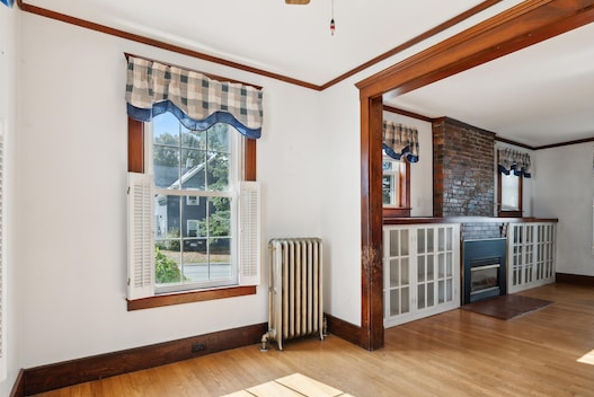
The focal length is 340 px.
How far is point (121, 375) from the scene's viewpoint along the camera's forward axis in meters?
2.56

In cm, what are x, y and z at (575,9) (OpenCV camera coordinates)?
(150, -101, 182)

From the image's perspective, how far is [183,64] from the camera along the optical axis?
2961 mm

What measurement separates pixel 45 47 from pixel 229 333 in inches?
103

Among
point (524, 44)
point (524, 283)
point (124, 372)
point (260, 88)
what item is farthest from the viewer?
point (524, 283)

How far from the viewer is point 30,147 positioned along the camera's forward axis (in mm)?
2358

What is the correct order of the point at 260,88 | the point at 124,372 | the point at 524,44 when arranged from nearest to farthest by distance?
the point at 524,44
the point at 124,372
the point at 260,88

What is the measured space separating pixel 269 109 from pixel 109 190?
5.31ft

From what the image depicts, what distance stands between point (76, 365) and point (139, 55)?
94.1 inches

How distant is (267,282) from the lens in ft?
10.8

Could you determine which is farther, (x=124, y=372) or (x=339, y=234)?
(x=339, y=234)

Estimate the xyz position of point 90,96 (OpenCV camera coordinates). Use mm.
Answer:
(-1532, -755, 2569)

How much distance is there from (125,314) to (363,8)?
9.32 feet

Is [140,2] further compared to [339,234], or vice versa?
[339,234]

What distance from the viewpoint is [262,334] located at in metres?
3.22

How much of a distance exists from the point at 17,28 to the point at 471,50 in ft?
9.85

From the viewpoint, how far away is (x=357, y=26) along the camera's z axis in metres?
2.56

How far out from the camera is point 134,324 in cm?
265

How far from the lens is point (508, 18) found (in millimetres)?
2091

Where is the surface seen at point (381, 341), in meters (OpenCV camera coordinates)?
(0.80, 1.35, 3.11)

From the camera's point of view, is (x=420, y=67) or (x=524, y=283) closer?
(x=420, y=67)

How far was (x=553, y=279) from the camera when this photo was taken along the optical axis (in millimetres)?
6219

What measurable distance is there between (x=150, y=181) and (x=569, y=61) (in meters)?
3.80
